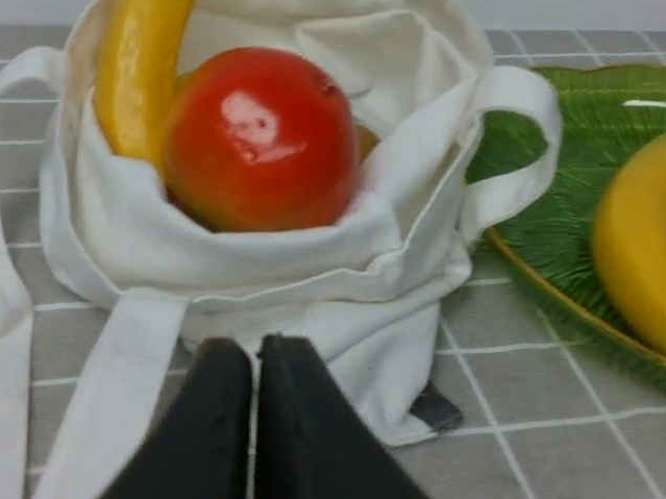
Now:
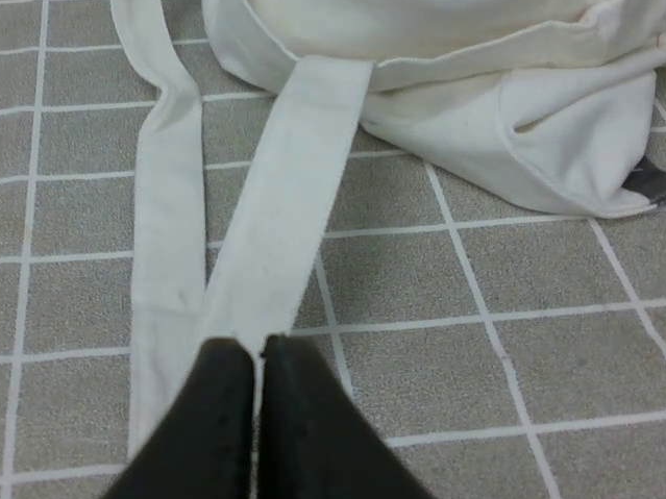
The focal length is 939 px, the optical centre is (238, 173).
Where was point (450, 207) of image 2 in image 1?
hidden
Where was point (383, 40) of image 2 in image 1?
[198, 277]
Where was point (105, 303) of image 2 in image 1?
out of view
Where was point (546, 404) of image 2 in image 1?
out of view
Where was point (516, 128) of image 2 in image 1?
hidden
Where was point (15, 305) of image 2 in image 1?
out of view
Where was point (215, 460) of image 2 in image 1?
on the gripper
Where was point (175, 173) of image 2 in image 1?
out of view
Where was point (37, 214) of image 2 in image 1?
out of view
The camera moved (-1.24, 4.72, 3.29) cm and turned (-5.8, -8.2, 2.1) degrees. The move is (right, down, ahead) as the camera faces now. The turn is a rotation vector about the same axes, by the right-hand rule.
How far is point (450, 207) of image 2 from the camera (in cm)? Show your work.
In image 1: hidden, so can't triangulate
Depth ~ 31.9 cm
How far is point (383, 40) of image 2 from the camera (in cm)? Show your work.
In image 1: (198, 277)
Lens distortion: small
With the camera's turn undone = (198, 277) rotated by (5.8, 8.2, -2.1) degrees = (335, 181)
Parallax in y = 181 - 40 = 141 px
Pixels from centre = 181 - 173 = 8 px
Depth = (focal length * move down - pixels from centre * move ahead) / parallax = (939 * 4.72 - 8 * 3.29) / 141 = (4432.08 - 26.32) / 141 = 4405.76 / 141 = 31.2 cm
